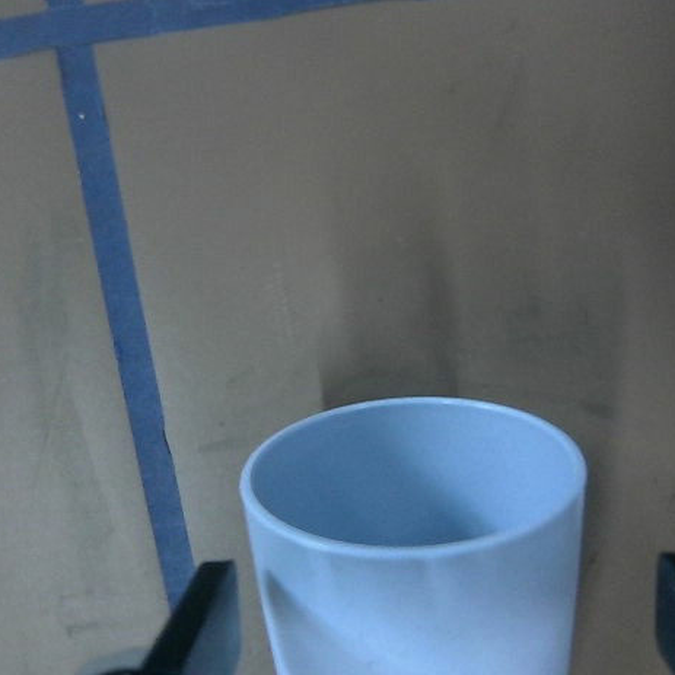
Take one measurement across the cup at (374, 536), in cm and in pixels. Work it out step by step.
Real span ≈ 7.4 cm
Edge pixels: (250, 536), (580, 536)
Span in pixels = 580 - 250 = 330 px
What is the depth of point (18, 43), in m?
0.18
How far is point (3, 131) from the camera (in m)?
0.18
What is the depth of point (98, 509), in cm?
20.0
